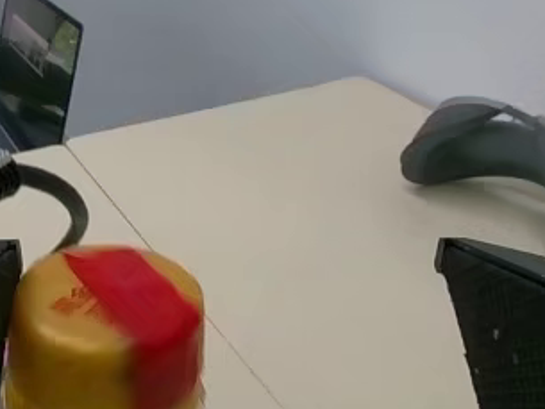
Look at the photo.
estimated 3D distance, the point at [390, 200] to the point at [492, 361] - 55 centimeters.
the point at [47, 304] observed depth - 9 centimeters.
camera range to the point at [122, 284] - 10 centimeters.
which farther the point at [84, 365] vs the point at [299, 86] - The point at [299, 86].
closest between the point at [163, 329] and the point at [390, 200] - The point at [163, 329].
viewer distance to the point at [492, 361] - 9 centimeters.
